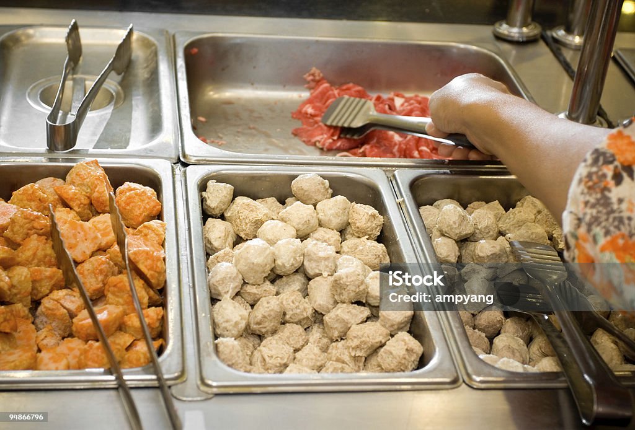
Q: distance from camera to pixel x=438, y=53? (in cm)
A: 146.6 cm
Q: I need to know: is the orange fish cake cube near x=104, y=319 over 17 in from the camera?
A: yes
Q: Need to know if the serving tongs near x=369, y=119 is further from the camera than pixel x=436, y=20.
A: no
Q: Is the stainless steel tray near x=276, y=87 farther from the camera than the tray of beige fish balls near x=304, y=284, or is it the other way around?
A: the stainless steel tray
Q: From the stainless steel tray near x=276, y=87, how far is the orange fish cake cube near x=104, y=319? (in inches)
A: 24.1 in
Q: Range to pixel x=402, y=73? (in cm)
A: 148.3 cm
